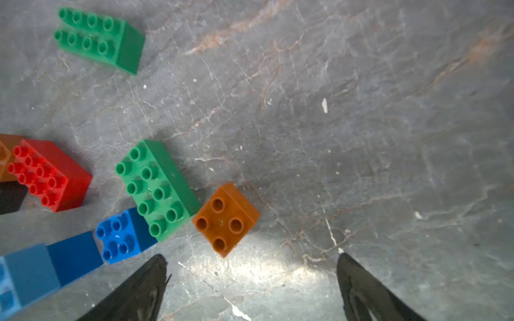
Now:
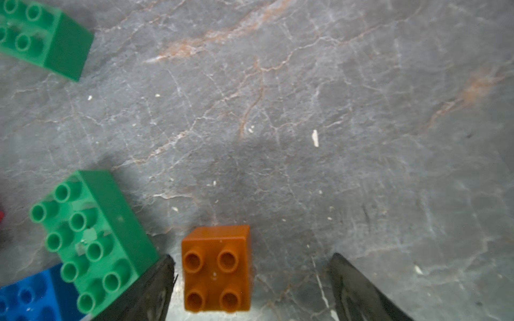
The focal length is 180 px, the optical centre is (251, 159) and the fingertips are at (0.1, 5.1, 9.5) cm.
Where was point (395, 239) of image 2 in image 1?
[396, 189]
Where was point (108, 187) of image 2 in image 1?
[162, 153]
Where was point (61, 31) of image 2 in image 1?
[125, 36]
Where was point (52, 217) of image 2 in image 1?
[129, 172]
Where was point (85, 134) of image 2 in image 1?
[143, 115]
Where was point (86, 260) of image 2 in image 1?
[152, 201]
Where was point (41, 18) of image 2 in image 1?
[113, 27]
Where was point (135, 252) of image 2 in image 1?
[184, 198]
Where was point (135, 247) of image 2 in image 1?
[184, 196]
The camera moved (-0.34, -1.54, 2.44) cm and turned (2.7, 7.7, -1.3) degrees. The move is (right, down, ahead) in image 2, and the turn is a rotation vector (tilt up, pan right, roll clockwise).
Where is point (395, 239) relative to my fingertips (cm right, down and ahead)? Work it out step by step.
Match in image 1: (396, 189)
Lens distortion: small
Without the rotation = (396, 189) rotated by (-2.7, -7.7, 1.3) degrees = (360, 197)
Shift in y = 197 − 239 = -42 px
Pixels from centre = 197 − 159 = 38 px
Depth = (focal length × move down − pixels from centre × move ahead) ÷ shift = (180 × (-1.54) − 38 × 2.44) ÷ (-42) = (-277.2 − 92.72) ÷ (-42) = -369.92 ÷ (-42) = 8.8 cm
Right of the camera ≈ 7.1 cm
Down from the camera ≈ 3.7 cm
From the fingertips = (right, down, depth) − fingertips = (7.1, 3.7, 8.8) − (0.1, 5.1, 9.5) = (7.0, -1.4, -0.7) cm
Between the fingers? no
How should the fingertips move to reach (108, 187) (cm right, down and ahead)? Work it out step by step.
Match in image 1: (162, 153)
Lens distortion: small
Without the rotation = (162, 153) rotated by (-2.7, -7.7, 1.3) degrees = (130, 159)
Shift in y = 159 − 187 = -28 px
Pixels from centre = 159 − 159 = 0 px
Depth = (focal length × move down − pixels from centre × move ahead) ÷ shift = (180 × (-1.54) − 0 × 2.44) ÷ (-28) = (-277.2 − 0) ÷ (-28) = -277.2 ÷ (-28) = 9.9 cm
Right of the camera = (x − centre x) × depth ÷ focal length = (108 − 251) × 9.9 ÷ 180 = -7.9 cm
Down from the camera = (y − centre y) × depth ÷ focal length = (187 − 159) × 9.9 ÷ 180 = 1.5 cm
From the fingertips = (right, down, depth) − fingertips = (-7.9, 1.5, 9.9) − (0.1, 5.1, 9.5) = (-8.0, -3.6, 0.4) cm
Between the fingers? no
